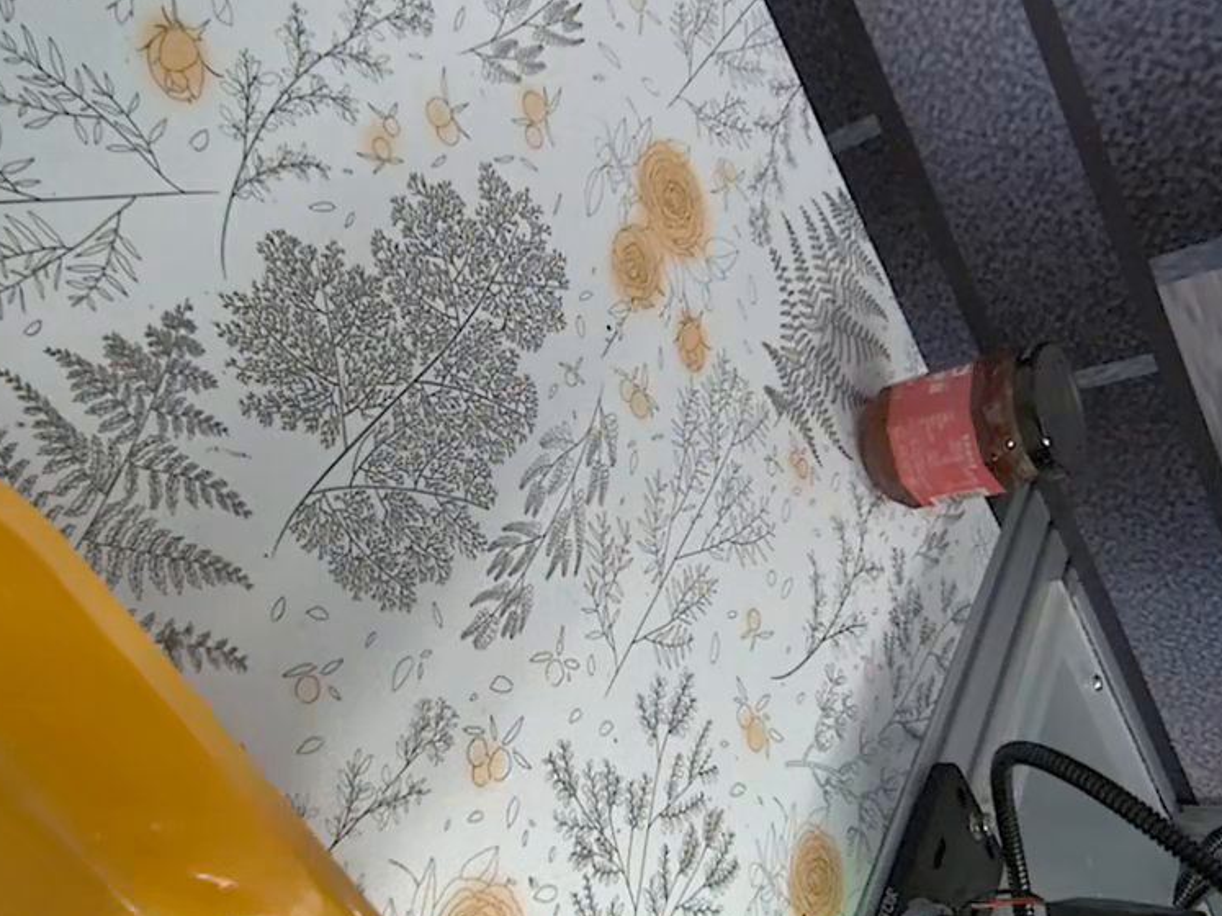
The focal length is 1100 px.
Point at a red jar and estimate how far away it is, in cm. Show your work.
Position in the image: (979, 426)
Endpoints: (951, 368), (991, 494)
Span in the image = √((991 − 951)² + (494 − 368)²) = 132 px
Physical span ≈ 5.5 cm
Distance from the camera = focal length × physical span ÷ span in the image = 1100 × 5.5 ÷ 132 = 45.8 cm
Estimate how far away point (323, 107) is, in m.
0.330
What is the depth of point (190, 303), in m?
0.289
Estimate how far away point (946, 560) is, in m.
0.566
